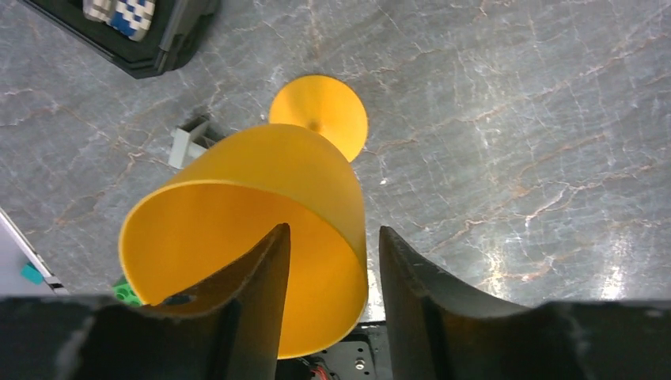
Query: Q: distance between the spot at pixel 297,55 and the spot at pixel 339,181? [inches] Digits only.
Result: 5.8
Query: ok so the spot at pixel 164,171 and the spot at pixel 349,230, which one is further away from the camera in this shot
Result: spot at pixel 164,171
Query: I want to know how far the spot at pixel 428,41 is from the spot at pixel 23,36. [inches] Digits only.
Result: 11.4
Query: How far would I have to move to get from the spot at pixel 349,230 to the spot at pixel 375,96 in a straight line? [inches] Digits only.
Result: 6.3
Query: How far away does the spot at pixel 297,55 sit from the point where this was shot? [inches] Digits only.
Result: 9.3
